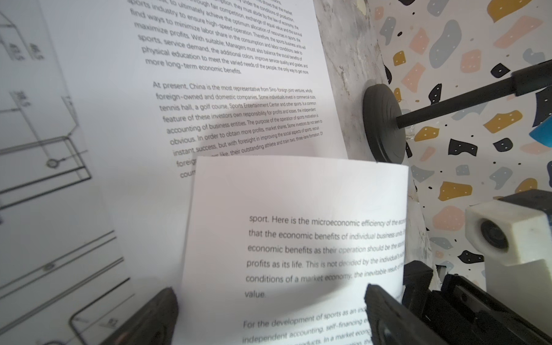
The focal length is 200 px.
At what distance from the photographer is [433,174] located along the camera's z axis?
0.423m

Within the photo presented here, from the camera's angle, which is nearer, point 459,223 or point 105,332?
point 105,332

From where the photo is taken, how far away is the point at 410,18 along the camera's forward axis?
0.362 meters

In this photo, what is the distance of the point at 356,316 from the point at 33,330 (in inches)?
5.47

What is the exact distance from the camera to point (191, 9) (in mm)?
120

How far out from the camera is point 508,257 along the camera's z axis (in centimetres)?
12.6

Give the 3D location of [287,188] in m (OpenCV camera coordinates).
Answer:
(0.006, 0.008, 0.106)

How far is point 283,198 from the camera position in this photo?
106 millimetres

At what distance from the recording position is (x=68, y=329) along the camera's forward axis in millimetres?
67

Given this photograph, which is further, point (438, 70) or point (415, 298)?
point (438, 70)

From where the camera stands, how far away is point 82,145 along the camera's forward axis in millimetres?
78

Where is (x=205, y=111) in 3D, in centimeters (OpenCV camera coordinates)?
(-4.0, -3.2, 11.6)

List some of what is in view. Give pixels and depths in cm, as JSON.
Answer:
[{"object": "drawing sheet", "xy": [44, 149], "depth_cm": 7.1}]

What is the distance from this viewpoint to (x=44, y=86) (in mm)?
74

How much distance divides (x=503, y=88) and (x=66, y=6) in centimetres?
33.9

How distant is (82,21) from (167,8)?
41 mm

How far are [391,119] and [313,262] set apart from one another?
24.9 cm

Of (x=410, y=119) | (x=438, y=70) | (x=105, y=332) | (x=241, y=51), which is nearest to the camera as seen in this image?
(x=105, y=332)
